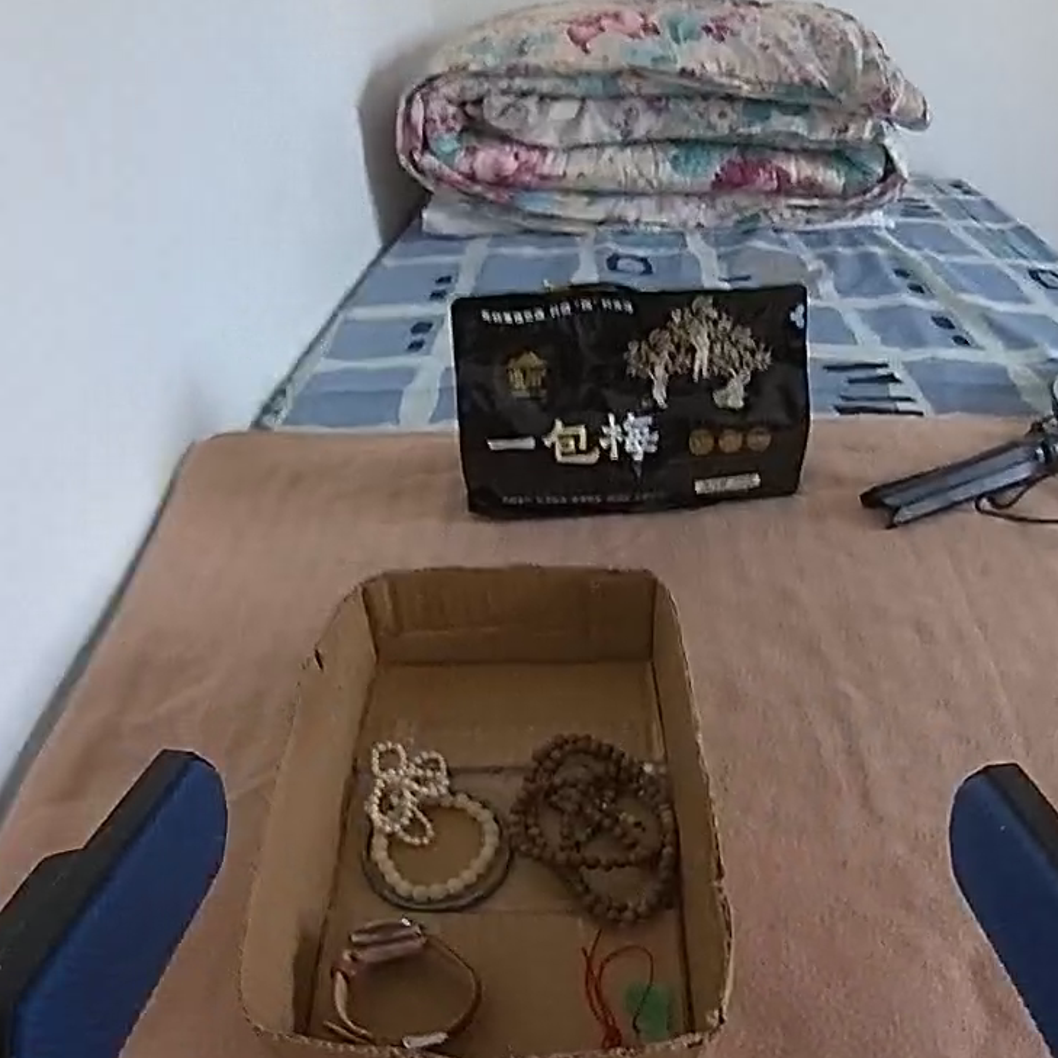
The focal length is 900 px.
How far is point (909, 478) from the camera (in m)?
0.598
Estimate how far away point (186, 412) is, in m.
0.658
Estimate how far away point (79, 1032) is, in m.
0.069
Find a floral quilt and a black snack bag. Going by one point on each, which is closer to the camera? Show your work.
Floral quilt: at (652, 111), depth: about 111.5 cm
Black snack bag: at (595, 398), depth: about 56.9 cm
Comparison: 56.9 < 111.5
Closer to the camera: black snack bag
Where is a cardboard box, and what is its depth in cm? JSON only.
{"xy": [475, 668], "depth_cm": 47.5}
